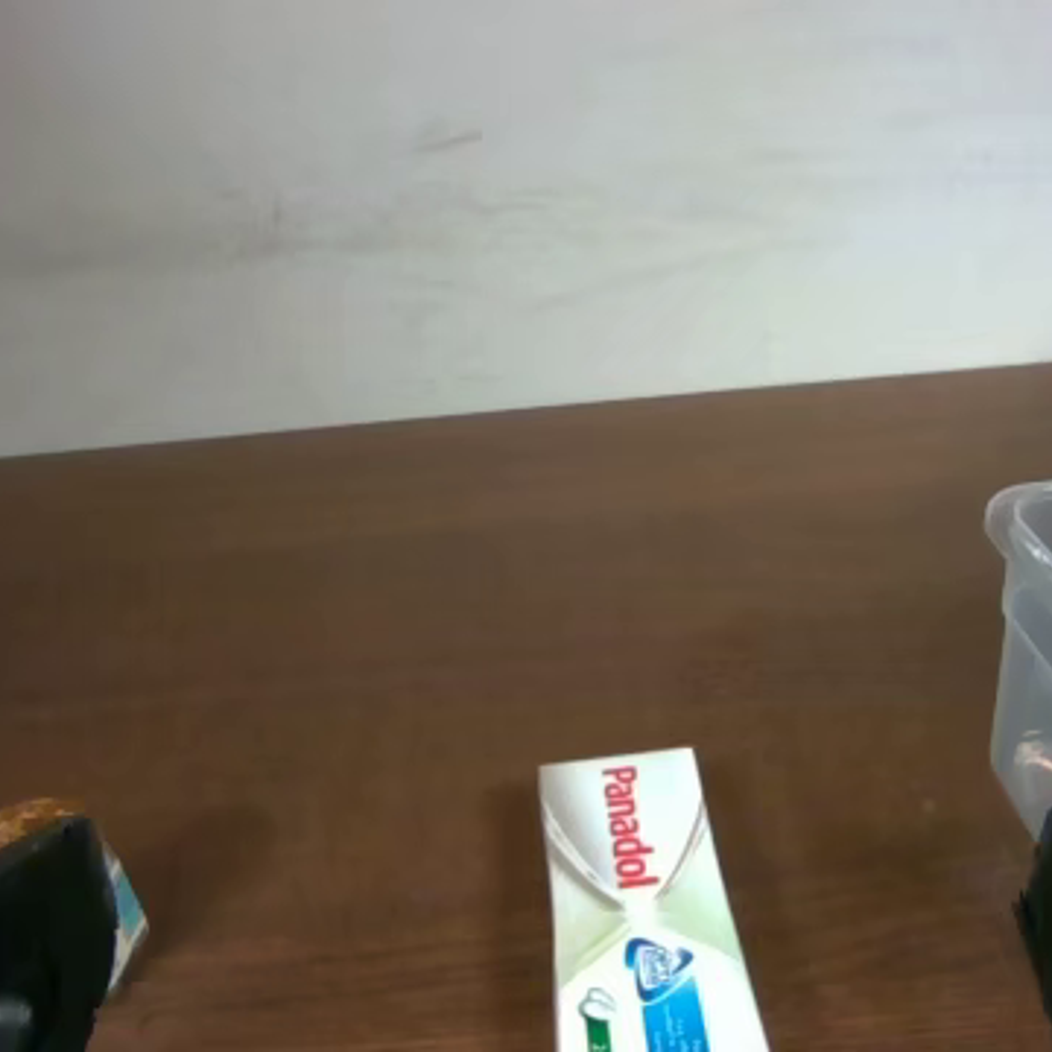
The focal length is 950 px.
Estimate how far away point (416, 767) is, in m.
0.343
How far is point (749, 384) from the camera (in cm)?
61.9
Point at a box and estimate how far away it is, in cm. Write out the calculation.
Position in the image: (650, 959)
Edges: (554, 910), (726, 899)
Apparent size = sqrt((726 - 554)^2 + (910 - 899)^2) = 172 px
Real size: about 4.6 cm
Depth = focal length * real size / apparent size = 950 * 4.6 / 172 = 25.4 cm
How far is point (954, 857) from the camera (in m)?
0.294
